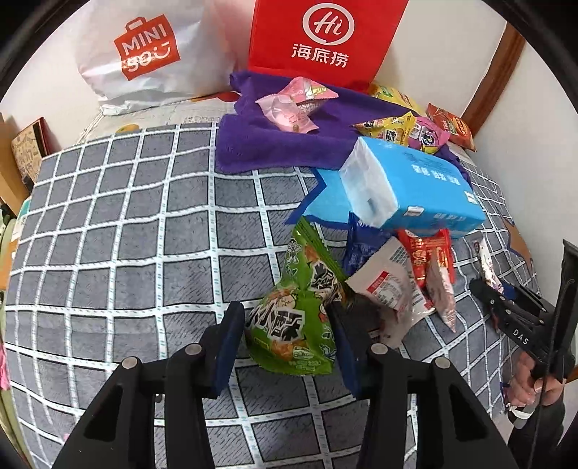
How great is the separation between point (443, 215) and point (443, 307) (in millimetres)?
81

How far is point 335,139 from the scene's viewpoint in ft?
0.641

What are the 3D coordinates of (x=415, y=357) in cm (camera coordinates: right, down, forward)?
(10.1, 8.3, 13.6)

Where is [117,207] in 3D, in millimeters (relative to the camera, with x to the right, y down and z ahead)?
(-151, -39, 157)

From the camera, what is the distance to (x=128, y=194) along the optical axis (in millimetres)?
166

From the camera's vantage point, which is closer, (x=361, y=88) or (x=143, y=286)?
(x=143, y=286)

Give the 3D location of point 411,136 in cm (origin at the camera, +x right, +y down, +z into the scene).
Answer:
(19.6, -17.7, 27.2)

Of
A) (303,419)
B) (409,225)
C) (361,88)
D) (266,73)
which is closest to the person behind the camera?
(303,419)

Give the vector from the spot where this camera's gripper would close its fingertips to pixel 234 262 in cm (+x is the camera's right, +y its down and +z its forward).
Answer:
(-3.5, -2.6, 2.5)

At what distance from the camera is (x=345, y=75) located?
11.45 inches

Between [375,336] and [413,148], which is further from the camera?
[413,148]

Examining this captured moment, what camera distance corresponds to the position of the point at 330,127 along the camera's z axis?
0.270m

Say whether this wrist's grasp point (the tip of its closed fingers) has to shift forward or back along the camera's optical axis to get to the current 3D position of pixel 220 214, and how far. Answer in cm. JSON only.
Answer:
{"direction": "forward", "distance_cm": 4.0}

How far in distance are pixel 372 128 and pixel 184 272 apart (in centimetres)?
28.1

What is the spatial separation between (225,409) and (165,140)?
0.254 m

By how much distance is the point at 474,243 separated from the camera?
0.227 metres

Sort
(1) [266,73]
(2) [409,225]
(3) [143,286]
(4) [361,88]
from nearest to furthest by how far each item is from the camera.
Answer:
1. (3) [143,286]
2. (2) [409,225]
3. (1) [266,73]
4. (4) [361,88]

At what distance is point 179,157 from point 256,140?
0.082 metres

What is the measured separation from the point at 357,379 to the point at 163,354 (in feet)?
0.371

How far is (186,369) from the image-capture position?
0.063 metres

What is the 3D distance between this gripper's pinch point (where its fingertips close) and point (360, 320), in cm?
6.0

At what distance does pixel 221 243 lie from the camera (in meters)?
0.158

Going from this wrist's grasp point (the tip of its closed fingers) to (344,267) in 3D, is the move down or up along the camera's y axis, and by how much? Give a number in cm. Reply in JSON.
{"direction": "up", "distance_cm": 2.2}

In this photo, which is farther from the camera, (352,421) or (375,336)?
(375,336)

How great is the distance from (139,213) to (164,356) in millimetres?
120

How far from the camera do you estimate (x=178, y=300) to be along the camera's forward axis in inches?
5.22

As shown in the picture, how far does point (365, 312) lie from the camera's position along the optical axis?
151 mm
